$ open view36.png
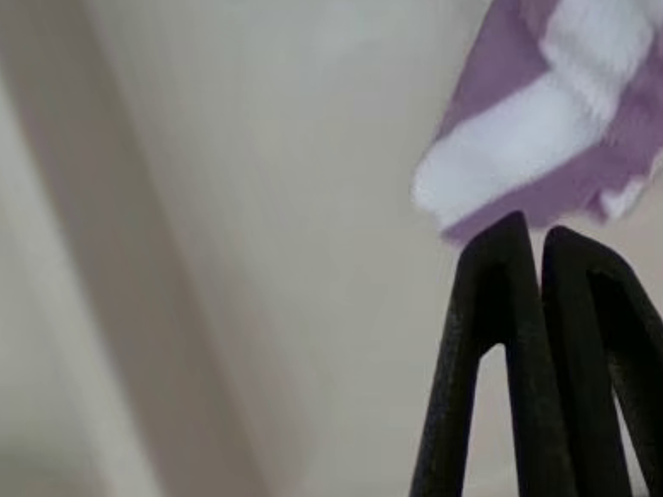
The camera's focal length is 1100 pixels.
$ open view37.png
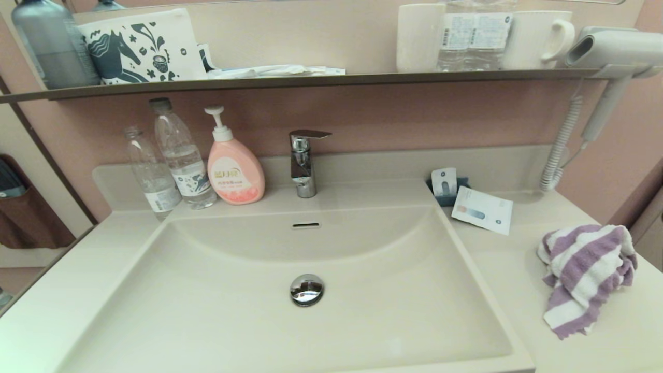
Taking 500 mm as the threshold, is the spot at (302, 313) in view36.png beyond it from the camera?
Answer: no
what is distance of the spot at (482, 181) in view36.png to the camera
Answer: 304 mm
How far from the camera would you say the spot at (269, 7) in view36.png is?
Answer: 329 mm
